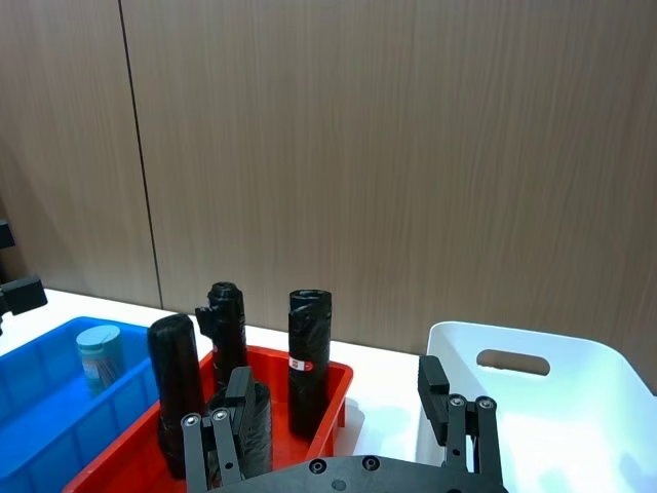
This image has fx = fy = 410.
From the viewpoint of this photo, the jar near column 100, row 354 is 49 centimetres away.
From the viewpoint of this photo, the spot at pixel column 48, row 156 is 72 centimetres away.
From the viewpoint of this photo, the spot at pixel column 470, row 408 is 14 centimetres away.
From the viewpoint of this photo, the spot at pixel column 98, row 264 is 77 centimetres away.
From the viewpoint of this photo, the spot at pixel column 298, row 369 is 43 centimetres away.
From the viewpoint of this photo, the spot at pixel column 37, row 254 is 81 centimetres away.
